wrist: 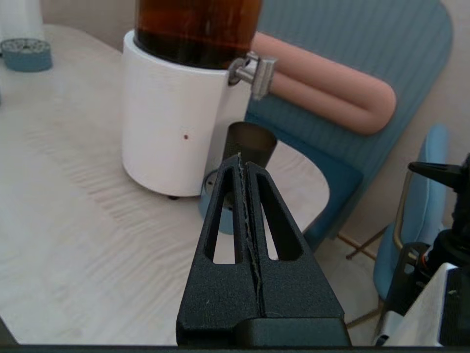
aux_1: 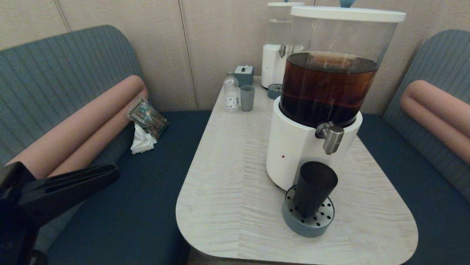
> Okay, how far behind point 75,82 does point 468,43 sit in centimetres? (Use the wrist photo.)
~21.1 cm.
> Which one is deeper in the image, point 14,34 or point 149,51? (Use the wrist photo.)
Point 14,34.
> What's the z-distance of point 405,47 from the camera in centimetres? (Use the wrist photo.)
~115.7 cm.
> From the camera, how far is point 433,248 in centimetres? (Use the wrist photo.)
~60.9 cm.
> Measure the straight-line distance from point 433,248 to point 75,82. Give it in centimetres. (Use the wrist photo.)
~92.9 cm.
